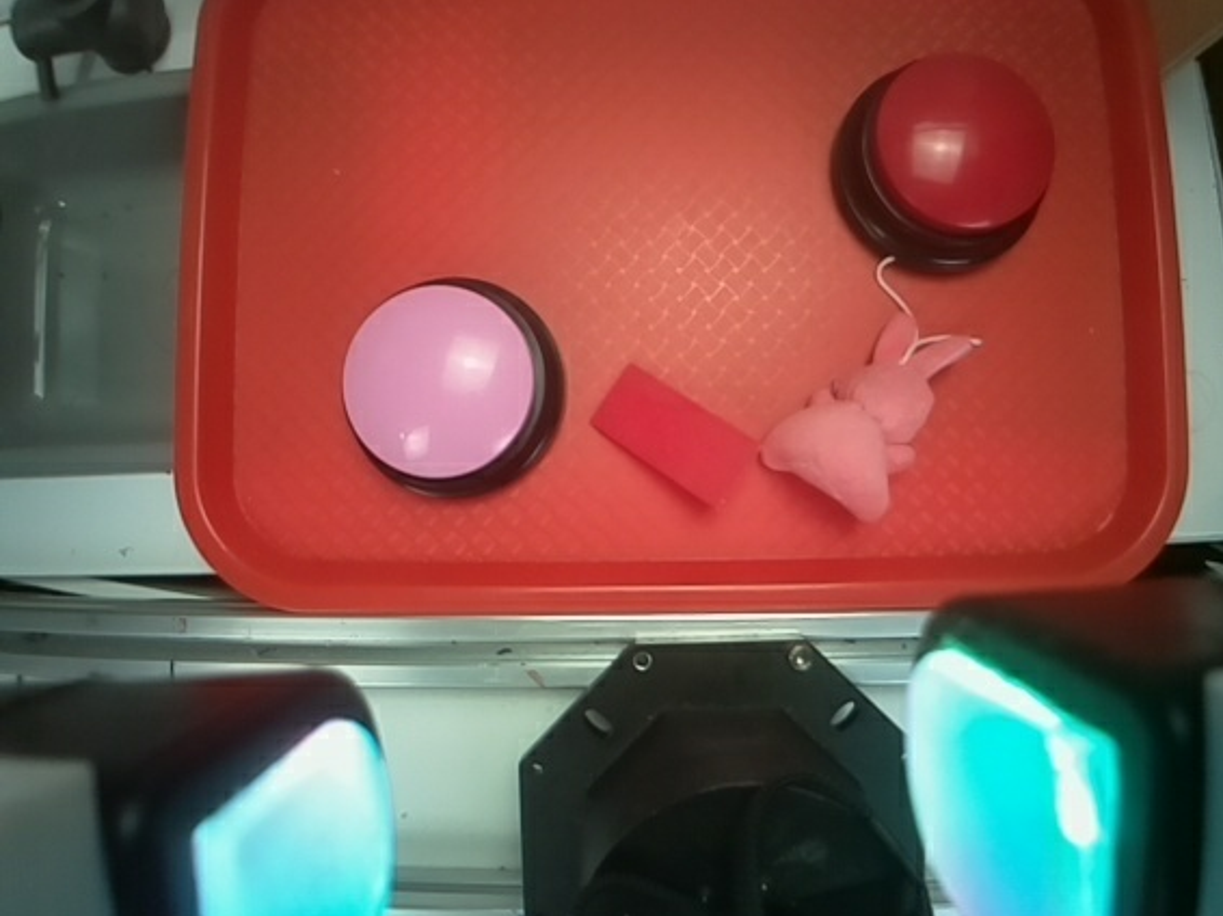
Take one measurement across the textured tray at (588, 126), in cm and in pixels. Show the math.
Physical size ≈ 40.8 cm
Edges: (184, 270), (1176, 270)
Size in pixels = 1176 - 184 = 992 px
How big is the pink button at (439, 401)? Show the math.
Physical size ≈ 7.1 cm
Edges: (439, 284), (439, 480)
Size in pixels = 480 - 284 = 196 px
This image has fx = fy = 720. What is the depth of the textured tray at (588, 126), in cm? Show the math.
Depth = focal length × physical size / size in pixels = 720 × 40.8 / 992 = 29.6 cm
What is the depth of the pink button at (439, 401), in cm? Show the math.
Depth = focal length × physical size / size in pixels = 720 × 7.1 / 196 = 26.1 cm
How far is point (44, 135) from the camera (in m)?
0.297
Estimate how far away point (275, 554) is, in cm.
28.0
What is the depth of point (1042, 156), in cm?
26.6
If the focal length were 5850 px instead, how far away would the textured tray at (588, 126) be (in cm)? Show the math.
Depth = focal length × physical size / size in pixels = 5850 × 40.8 / 992 = 240.6 cm
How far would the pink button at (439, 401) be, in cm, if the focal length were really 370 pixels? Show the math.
Depth = focal length × physical size / size in pixels = 370 × 7.1 / 196 = 13.4 cm
